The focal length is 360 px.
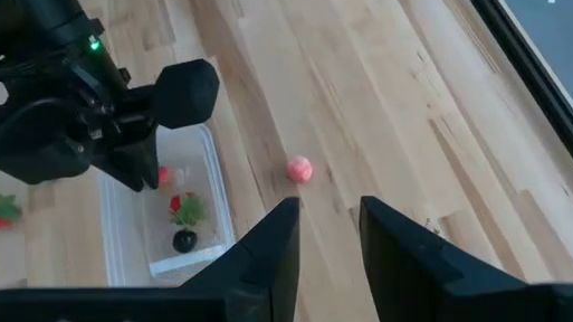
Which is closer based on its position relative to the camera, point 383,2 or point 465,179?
point 465,179

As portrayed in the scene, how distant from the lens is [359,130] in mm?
443

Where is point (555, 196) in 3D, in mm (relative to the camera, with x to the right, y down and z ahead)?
(309, 40, 405)

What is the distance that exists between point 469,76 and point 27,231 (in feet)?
1.855

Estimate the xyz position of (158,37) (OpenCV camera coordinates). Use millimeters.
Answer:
(-177, -170, 501)

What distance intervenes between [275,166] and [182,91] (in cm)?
19.7

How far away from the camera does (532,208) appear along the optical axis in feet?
1.319

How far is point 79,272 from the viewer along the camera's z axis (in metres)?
0.405

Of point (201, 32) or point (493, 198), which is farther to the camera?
point (201, 32)

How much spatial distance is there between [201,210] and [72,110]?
0.201 metres

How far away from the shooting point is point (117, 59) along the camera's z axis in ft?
1.619

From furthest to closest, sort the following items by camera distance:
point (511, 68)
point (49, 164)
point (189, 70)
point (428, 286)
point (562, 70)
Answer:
1. point (562, 70)
2. point (511, 68)
3. point (189, 70)
4. point (49, 164)
5. point (428, 286)

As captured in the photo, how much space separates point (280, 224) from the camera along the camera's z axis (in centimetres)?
8.6

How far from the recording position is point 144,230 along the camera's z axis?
415mm

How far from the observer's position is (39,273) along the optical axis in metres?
0.407

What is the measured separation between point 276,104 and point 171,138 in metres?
0.135

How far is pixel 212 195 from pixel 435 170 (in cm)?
26.1

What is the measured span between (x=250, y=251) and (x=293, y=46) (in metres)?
0.449

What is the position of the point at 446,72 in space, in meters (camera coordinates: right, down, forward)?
(0.208, -0.116, 0.462)

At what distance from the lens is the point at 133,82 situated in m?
0.481

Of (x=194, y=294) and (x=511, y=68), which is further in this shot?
(x=511, y=68)

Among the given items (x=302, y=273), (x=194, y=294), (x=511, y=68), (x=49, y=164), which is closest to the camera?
(x=194, y=294)

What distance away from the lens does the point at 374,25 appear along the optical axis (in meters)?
0.491
